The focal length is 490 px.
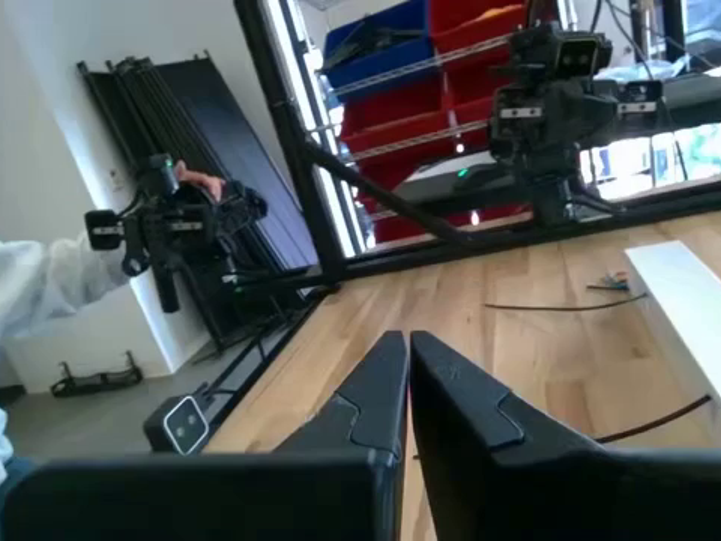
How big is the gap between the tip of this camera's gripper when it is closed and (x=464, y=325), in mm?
434

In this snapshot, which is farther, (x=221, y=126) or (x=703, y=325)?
(x=221, y=126)

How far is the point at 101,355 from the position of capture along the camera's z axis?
9.272ft

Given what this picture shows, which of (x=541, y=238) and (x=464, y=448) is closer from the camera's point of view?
(x=464, y=448)

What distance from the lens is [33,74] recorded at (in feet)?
7.542

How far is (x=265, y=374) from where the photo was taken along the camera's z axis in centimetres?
56.1

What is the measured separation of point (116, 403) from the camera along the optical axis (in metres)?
2.605

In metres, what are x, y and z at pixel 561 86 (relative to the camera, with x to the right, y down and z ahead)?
(0.219, -0.201, 0.525)

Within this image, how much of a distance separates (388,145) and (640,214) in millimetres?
2124

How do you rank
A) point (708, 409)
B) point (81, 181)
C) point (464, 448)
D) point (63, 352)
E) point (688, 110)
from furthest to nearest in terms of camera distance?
point (63, 352), point (81, 181), point (688, 110), point (708, 409), point (464, 448)

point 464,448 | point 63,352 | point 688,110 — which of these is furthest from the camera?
point 63,352

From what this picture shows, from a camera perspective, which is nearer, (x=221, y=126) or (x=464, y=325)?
(x=464, y=325)

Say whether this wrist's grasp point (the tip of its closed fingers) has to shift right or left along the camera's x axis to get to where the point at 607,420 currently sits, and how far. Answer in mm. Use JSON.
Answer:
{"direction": "right", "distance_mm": 162}

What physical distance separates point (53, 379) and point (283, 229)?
65.74 inches

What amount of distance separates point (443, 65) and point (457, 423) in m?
2.778

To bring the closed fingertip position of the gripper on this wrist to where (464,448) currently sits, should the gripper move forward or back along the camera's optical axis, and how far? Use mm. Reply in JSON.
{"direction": "back", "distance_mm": 43}

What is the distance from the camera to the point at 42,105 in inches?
92.54

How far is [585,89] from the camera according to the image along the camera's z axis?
0.530 meters

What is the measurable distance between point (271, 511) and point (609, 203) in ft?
2.479

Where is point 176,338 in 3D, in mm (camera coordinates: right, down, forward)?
(-1064, 395, 2816)

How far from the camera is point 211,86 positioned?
2990 millimetres

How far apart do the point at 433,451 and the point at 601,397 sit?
330 millimetres

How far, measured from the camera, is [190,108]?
2803 mm

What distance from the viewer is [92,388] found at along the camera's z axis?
2.870 meters

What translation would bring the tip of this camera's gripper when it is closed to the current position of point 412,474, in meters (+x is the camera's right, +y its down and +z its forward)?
(0.025, 0.127, 0.239)

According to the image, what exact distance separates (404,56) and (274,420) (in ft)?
8.211

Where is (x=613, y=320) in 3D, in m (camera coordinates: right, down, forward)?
(0.237, 0.047, 0.450)
